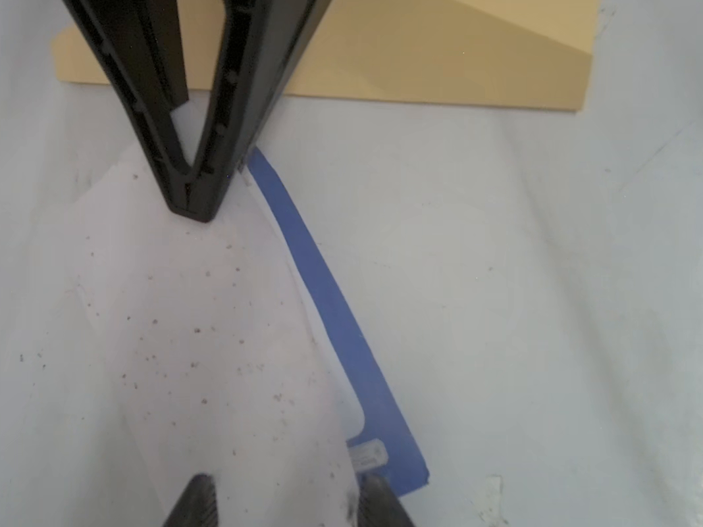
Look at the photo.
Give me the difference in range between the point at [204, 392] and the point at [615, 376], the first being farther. It's 2.4 centimeters farther away.
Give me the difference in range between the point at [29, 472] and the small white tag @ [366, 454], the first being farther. It's 2.5 centimeters farther away.
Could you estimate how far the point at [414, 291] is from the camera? Depth: 14.8 centimeters.
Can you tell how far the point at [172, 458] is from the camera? Approximately 15.7 centimeters.
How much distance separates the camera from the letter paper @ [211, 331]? That's 16.1 centimeters.
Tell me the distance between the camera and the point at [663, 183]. 13.8 centimeters or so.
